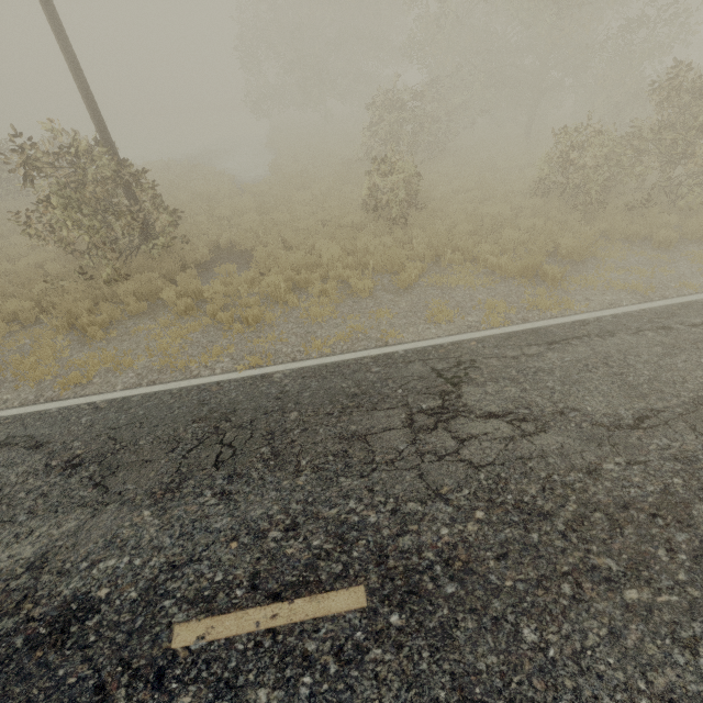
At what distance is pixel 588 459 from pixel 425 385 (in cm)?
222

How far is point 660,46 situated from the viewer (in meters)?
14.4

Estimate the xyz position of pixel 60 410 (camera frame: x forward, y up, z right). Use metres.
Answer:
(5.72, -0.96, -4.73)

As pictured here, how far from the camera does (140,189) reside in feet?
29.1

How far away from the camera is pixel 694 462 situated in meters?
4.03

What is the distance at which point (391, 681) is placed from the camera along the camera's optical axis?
283 centimetres

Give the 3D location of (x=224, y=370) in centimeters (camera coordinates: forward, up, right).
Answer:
(635, -35, -229)

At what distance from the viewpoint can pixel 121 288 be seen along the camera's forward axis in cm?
882

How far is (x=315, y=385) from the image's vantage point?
18.5 ft

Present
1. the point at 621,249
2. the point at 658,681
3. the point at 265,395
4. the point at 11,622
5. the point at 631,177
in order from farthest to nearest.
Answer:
the point at 631,177
the point at 621,249
the point at 265,395
the point at 11,622
the point at 658,681

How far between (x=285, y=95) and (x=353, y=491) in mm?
33188

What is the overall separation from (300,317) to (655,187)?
10.4 metres

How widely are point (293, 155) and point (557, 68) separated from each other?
14532 millimetres

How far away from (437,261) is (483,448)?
234 inches

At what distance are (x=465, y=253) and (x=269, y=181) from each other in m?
11.8

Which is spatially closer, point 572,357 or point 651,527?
point 651,527

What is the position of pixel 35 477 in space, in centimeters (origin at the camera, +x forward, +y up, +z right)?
(467, -167, -419)

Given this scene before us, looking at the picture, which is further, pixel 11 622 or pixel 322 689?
pixel 11 622

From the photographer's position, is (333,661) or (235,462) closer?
(333,661)

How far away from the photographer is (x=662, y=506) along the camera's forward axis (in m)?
3.68

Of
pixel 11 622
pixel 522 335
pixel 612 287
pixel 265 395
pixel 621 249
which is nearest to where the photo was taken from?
pixel 11 622

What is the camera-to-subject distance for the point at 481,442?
177 inches
